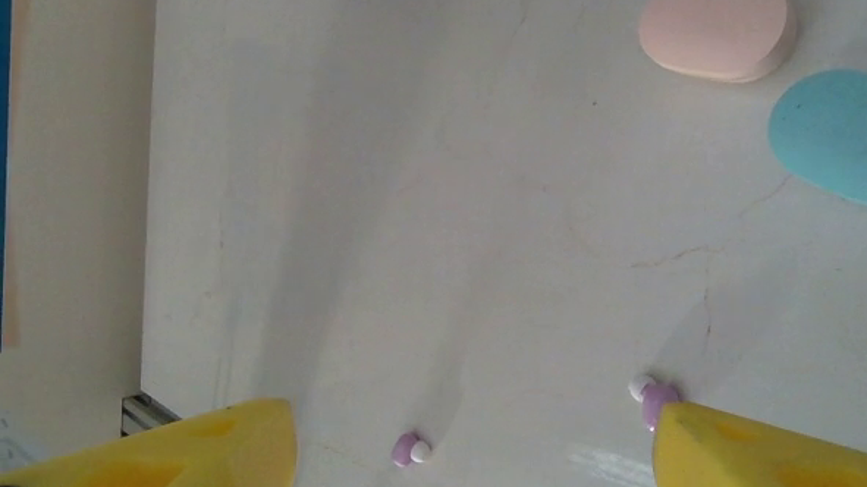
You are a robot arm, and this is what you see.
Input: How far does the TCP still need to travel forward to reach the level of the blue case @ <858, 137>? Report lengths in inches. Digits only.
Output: 4.6
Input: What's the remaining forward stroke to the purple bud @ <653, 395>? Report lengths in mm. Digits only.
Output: 125
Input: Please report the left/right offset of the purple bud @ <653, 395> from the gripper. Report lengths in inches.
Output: right 3.2
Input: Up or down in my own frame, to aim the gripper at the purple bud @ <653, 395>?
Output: down
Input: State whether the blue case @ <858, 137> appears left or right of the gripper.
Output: right
